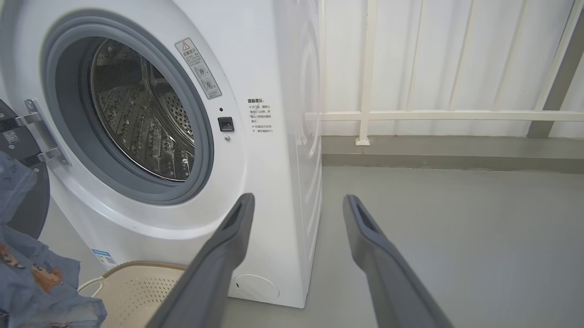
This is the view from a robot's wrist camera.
Prompt: By what amount is point (252, 18) deeper than point (388, 248)?
Response: Point (252, 18) is farther by 170 millimetres.

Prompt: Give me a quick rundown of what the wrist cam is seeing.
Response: A white front-loading washing machine stands on the left, with a light-coloured basket and some blue fabric at the lower left. Two dark gripper fingers reach in from the bottom. Behind is a white railing, with a plain grey floor on the right.

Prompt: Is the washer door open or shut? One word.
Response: Open

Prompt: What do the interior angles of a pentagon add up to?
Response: 540 degrees

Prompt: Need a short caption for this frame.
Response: Gripper facing a front-loading washing machine

Prompt: Work out how far the white railing at (365, 114) is from the camera's viewpoint.
Response: The white railing at (365, 114) sits about 1023 millimetres away.

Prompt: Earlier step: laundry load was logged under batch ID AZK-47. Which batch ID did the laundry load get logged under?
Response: AZK-47

